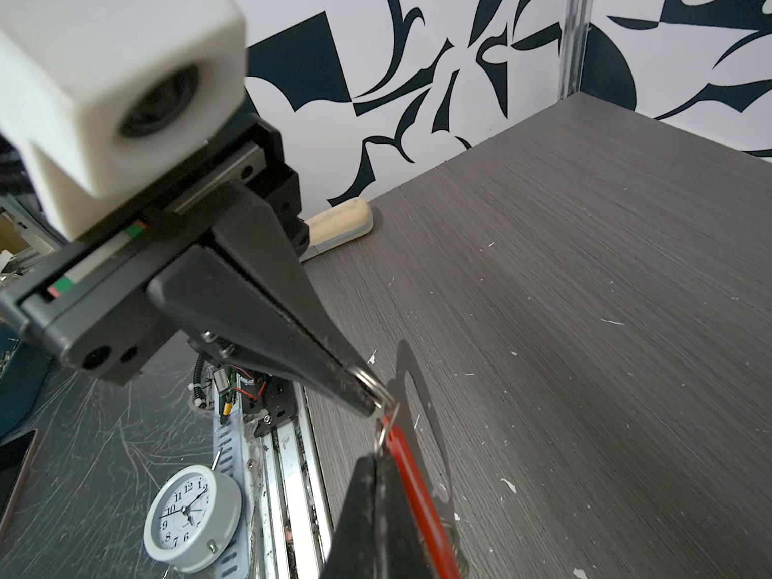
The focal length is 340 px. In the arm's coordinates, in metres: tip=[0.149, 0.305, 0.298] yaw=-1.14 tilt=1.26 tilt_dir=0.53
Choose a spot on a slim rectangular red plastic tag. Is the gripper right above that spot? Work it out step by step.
Slim rectangular red plastic tag: at (418, 490)
Spot straight below the gripper: below the picture
Offset right in the picture ≈ 0.013 m
Offset up in the picture ≈ -0.005 m, ignoring height (the point only appears above the landing spot because of the viewpoint)
Picture right, in the arm's axes = (cos(yaw), sin(yaw)) = (cos(-1.14), sin(-1.14)) = (0.418, -0.909)
Picture up, in the arm's axes = (-sin(yaw), cos(yaw)) = (0.909, 0.418)
Move = offset right × picture right + offset up × picture up = 0.013 × (0.418, -0.909) + (-0.005) × (0.909, 0.418) = (0.001, -0.014) m
Target = tip + move = (0.149, 0.305) + (0.001, -0.014) = (0.150, 0.291) m
Length of the move = √(0.001² + (-0.014)²) = 0.014 m
Lined up (within 0.02 m)? 0.014 < 0.02, so yes
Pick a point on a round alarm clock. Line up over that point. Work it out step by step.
Round alarm clock: at (186, 511)
Spot straight below the gripper: below the picture
Offset right in the picture ≈ -0.275 m
Offset up in the picture ≈ 0.058 m
Picture right, in the arm's axes = (cos(yaw), sin(yaw)) = (cos(-1.14), sin(-1.14)) = (0.418, -0.909)
Picture up, in the arm's axes = (-sin(yaw), cos(yaw)) = (0.909, 0.418)
Move = offset right × picture right + offset up × picture up = -0.275 × (0.418, -0.909) + 0.058 × (0.909, 0.418) = (-0.062, 0.274) m
Target = tip + move = (0.149, 0.305) + (-0.062, 0.274) = (0.087, 0.579) m
Length of the move = √((-0.062)² + 0.274²) = 0.281 m
Lined up before the move (within 0.02 m)? 0.281 ≥ 0.02, so no
